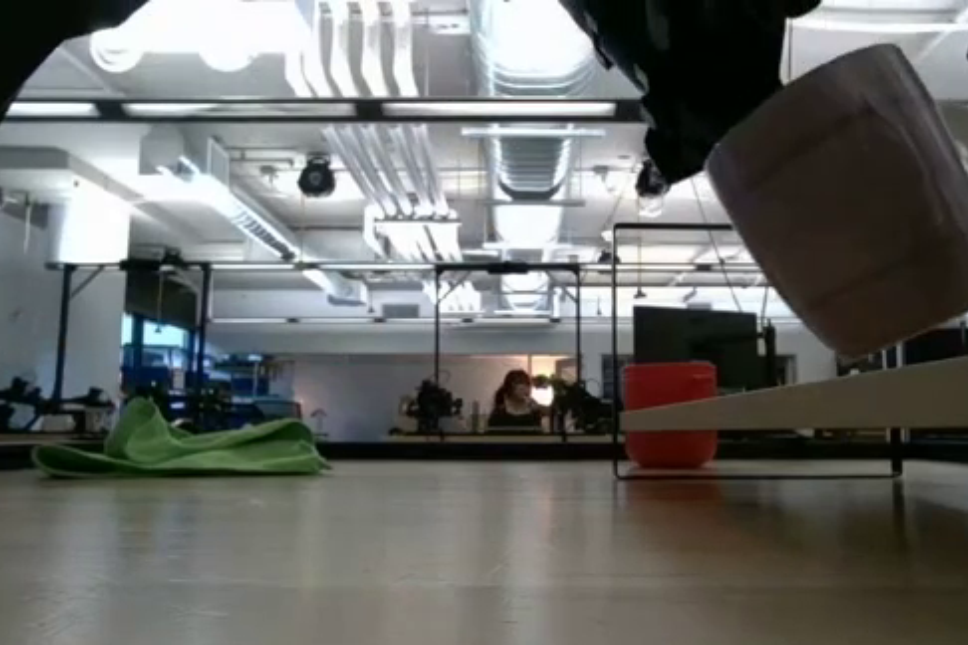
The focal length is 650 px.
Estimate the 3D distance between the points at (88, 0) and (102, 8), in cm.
1.0
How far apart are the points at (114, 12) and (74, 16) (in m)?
0.023
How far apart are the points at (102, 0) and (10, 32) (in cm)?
5.4
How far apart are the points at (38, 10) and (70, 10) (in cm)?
1.7
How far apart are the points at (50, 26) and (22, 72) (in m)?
0.033
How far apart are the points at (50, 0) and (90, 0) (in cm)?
2.2
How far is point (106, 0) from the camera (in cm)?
39.6
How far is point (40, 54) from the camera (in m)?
0.394
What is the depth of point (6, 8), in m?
0.363
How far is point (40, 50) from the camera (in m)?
0.393
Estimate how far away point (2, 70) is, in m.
0.384
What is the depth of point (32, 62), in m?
0.394
